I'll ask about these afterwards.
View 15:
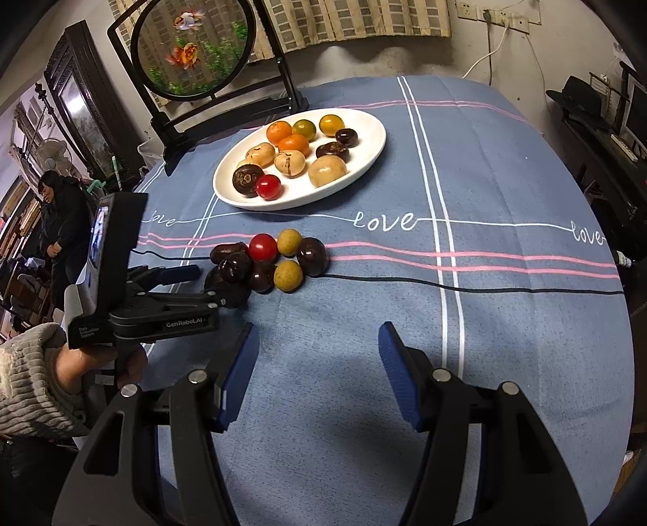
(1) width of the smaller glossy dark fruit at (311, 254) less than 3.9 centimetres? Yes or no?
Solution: Yes
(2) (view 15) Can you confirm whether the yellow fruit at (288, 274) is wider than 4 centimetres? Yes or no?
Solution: No
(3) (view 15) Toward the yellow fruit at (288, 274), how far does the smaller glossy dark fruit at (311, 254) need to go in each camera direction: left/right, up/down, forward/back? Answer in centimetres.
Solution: 2.0 centimetres left, 1.8 centimetres down, 0.1 centimetres back
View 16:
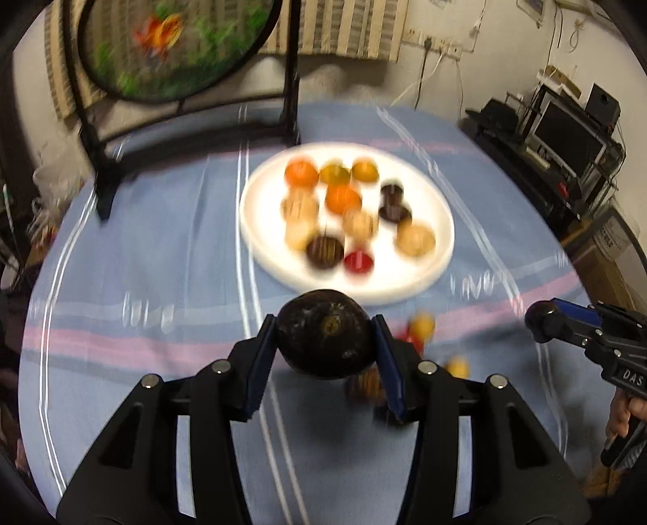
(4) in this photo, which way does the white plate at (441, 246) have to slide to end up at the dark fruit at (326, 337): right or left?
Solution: Left
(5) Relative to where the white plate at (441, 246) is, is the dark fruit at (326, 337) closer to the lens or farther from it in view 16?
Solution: Closer
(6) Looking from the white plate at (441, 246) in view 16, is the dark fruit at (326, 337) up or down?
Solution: Down
